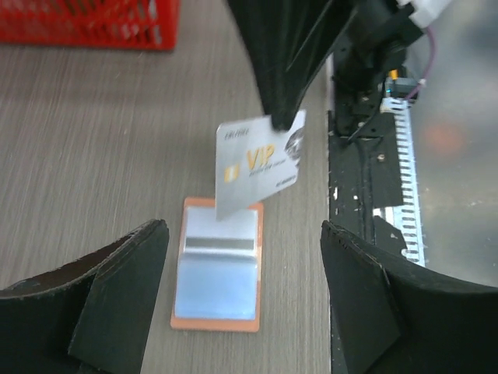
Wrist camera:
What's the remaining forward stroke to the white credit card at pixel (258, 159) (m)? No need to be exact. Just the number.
0.05
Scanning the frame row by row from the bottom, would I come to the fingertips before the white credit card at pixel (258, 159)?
yes
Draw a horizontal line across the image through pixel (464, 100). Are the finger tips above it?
no
